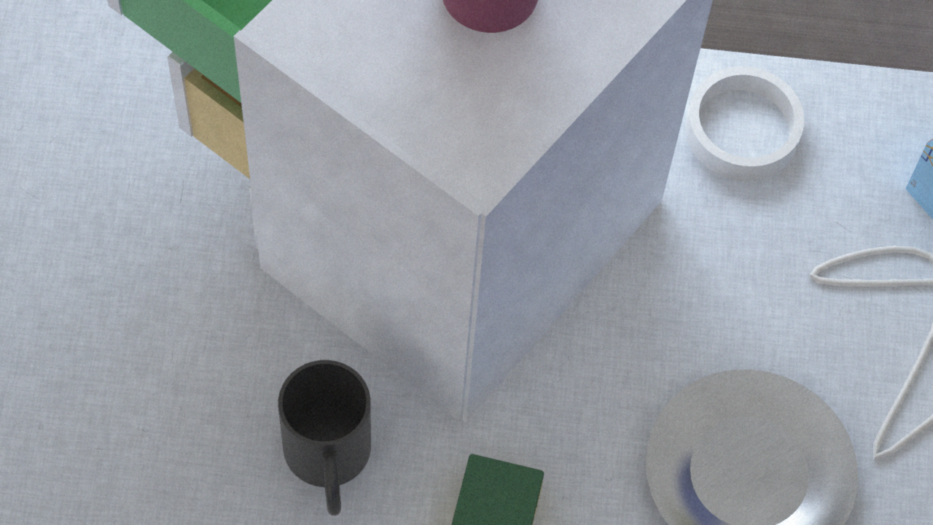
What is the Euclidean distance between the plate @ (750, 454) and the mug @ (326, 415)? (in cm)
Answer: 32 cm.
What's the depth to pixel (348, 328)? (in cm)
Answer: 159 cm.
Say the depth of the mug @ (326, 415). (in cm)
Answer: 157 cm.
In this image, is the plate @ (750, 454) over 100 cm away from the camera?
Answer: Yep.
How far does the camera sit from pixel (565, 435)? (in cm)
Answer: 157 cm.
